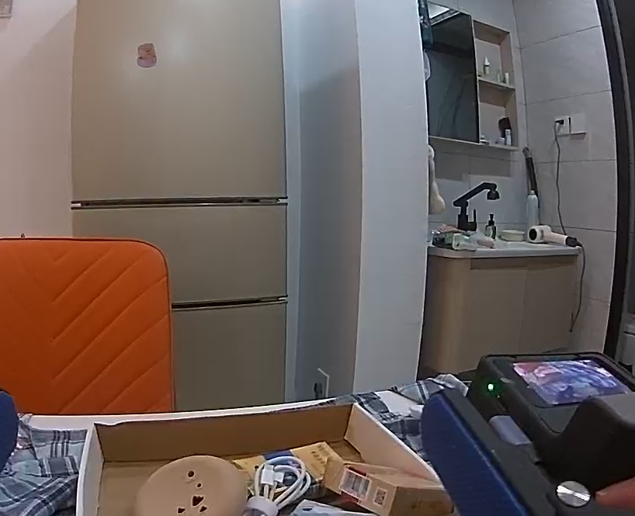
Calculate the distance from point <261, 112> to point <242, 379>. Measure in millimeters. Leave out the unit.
673
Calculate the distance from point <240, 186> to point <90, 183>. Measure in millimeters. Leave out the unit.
356
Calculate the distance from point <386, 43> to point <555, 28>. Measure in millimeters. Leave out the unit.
1228
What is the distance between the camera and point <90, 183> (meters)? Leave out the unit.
0.982
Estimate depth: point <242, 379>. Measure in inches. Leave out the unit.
46.6
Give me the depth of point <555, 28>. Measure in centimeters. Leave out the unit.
193.0
